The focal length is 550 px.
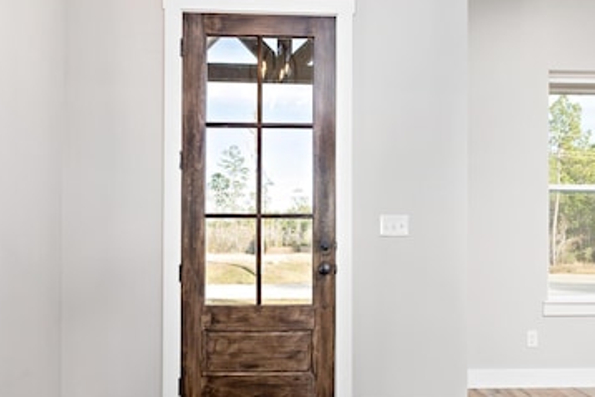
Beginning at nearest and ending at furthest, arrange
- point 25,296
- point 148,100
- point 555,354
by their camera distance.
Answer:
point 25,296 → point 148,100 → point 555,354

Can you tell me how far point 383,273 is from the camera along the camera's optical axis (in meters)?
3.16

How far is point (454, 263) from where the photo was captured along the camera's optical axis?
315 centimetres

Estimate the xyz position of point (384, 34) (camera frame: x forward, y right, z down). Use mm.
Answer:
(3291, 513, -939)

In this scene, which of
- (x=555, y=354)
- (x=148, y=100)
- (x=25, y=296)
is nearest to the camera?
(x=25, y=296)

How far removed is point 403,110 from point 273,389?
1.78m

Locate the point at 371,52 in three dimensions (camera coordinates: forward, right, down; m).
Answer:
(3.28, 0.44, -0.83)

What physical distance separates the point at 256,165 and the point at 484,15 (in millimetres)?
2234

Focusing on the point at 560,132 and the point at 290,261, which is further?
the point at 560,132

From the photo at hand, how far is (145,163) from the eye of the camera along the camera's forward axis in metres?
3.24

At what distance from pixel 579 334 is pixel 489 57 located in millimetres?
2189

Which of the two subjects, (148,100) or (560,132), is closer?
(148,100)

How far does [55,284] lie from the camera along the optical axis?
3067 mm

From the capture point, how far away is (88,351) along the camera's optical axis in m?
3.12

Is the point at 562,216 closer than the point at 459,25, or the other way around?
the point at 459,25

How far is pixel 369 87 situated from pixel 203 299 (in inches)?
61.1

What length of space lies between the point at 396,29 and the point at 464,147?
787 millimetres

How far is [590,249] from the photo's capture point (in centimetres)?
416

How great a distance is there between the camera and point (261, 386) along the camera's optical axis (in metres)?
3.10

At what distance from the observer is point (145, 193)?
10.6ft

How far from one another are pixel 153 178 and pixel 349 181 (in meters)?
1.11

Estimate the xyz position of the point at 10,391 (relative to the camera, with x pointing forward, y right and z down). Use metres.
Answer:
(2.56, -1.31, 0.89)

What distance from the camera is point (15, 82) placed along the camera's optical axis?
2.74m
